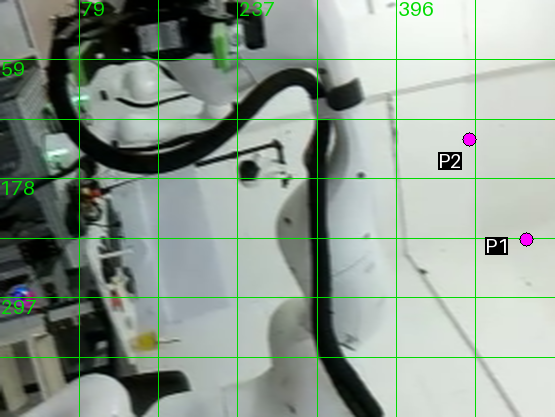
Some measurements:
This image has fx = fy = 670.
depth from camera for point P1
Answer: ~4.19 m
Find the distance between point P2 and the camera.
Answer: ~4.09 m
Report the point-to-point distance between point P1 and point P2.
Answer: ~0.75 m
